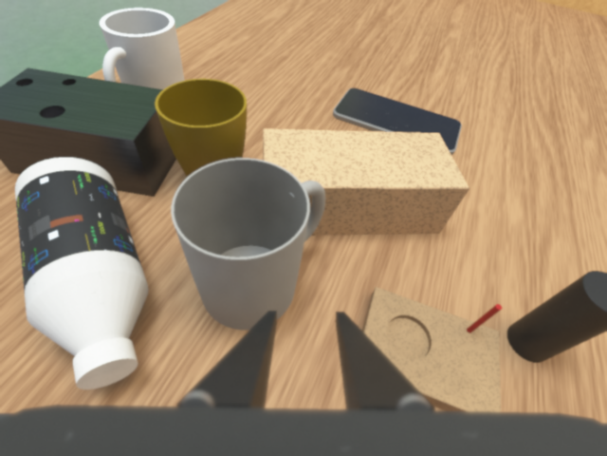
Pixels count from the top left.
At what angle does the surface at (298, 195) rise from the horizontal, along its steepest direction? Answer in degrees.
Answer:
approximately 90°
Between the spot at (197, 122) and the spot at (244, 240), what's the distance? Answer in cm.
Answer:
approximately 13.0 cm
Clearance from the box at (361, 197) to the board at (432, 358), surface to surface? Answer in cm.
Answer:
approximately 6.0 cm
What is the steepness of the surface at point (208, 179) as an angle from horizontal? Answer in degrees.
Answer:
approximately 90°
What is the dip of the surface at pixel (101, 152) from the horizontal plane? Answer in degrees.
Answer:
approximately 90°
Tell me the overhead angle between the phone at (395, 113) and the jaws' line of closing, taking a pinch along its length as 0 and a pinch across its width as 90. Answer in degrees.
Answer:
approximately 23°
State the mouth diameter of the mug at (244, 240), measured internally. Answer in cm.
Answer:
approximately 7.4 cm
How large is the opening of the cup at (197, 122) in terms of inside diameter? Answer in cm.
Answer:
approximately 6.8 cm
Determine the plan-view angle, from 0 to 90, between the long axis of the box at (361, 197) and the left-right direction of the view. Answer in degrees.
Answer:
approximately 5°
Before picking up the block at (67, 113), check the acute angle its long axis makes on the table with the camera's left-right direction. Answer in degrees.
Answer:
approximately 8°
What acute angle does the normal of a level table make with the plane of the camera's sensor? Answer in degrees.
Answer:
approximately 51°
